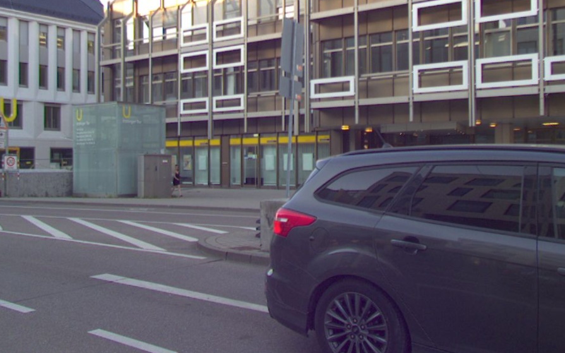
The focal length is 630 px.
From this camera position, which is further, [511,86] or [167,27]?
[167,27]

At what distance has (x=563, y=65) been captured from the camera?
2385cm

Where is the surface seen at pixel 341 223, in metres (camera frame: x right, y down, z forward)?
(0.38, 0.30, 4.14)

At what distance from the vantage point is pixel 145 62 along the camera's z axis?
40125 millimetres

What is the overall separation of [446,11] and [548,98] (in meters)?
5.44

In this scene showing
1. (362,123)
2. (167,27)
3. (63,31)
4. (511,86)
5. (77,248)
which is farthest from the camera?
(63,31)

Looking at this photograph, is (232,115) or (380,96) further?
(232,115)

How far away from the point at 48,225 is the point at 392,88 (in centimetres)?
1762

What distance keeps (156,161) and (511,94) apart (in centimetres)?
1458

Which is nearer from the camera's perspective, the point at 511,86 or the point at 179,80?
the point at 511,86

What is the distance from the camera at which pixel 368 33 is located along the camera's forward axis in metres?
28.3

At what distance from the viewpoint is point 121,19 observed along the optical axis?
4133cm

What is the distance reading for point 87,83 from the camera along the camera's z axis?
52604 mm

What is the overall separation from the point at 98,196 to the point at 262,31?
1322cm

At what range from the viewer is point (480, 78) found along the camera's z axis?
2455cm

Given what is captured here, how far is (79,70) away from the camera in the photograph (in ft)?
169

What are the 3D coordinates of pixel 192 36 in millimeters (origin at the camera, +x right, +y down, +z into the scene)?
(-6336, -9501, 43227)

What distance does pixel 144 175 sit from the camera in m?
26.7

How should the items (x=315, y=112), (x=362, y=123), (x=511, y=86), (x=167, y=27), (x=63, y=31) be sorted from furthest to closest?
(x=63, y=31), (x=167, y=27), (x=315, y=112), (x=362, y=123), (x=511, y=86)

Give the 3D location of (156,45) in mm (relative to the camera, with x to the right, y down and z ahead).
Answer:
(-8068, -8170, 39573)

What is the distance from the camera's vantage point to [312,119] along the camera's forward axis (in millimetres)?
32845

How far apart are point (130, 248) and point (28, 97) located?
4270 centimetres

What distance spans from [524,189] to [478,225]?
31cm
